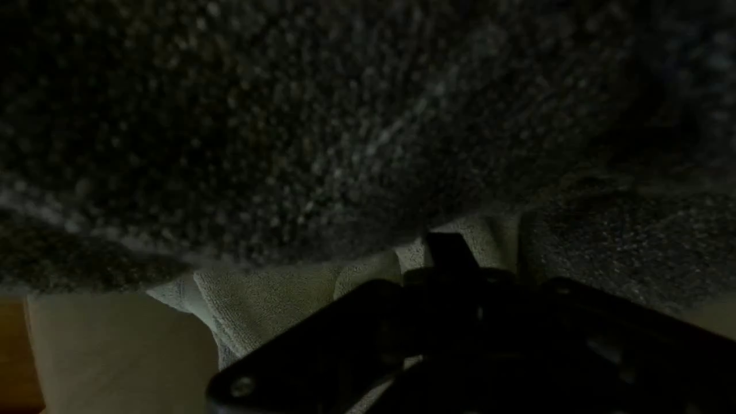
The spot at pixel (251, 384) is it farther from camera than the spot at pixel (377, 383)? Answer in JSON.

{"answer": false}

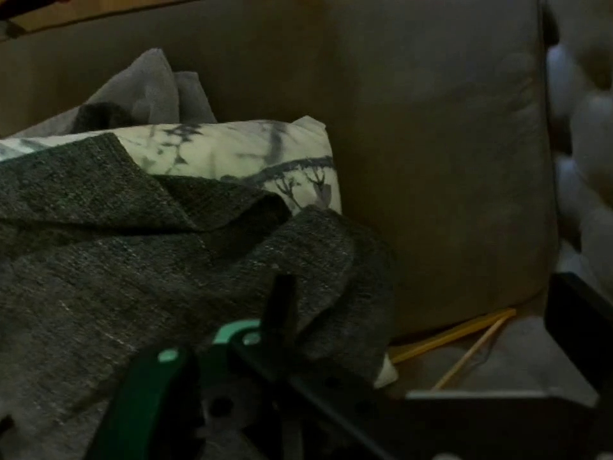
The spot at pixel (436, 73) is it farther from camera than the spot at pixel (95, 231)? Answer in JSON.

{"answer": true}

